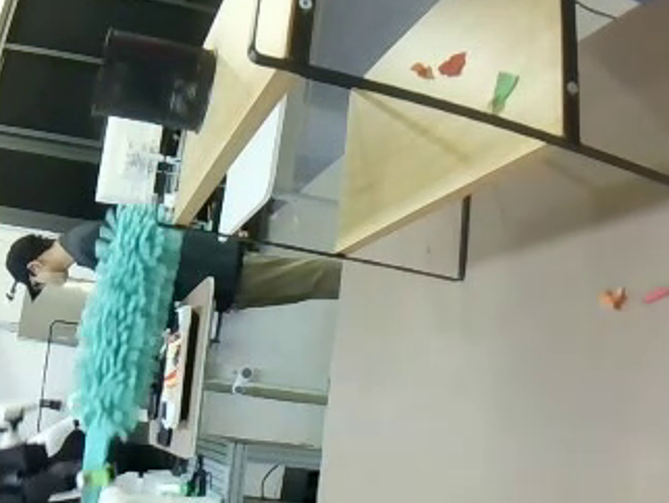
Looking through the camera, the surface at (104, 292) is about 84.2 centimeters away.
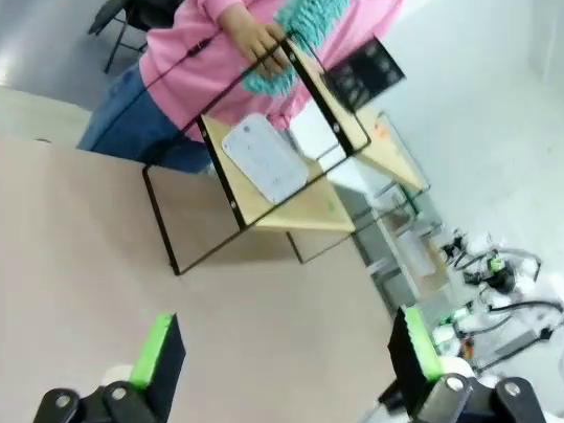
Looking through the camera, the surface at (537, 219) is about 305.6 centimeters away.
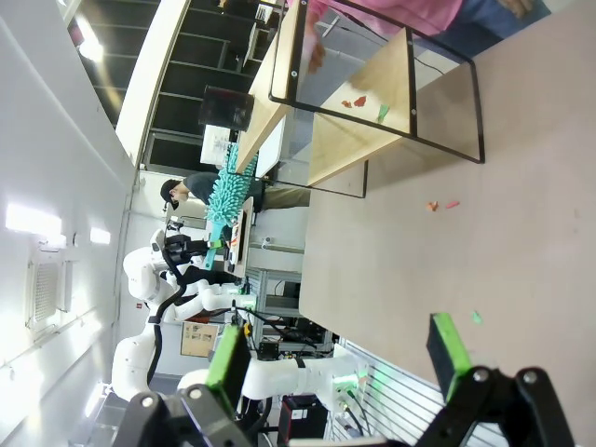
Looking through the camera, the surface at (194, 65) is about 553.9 centimeters away.
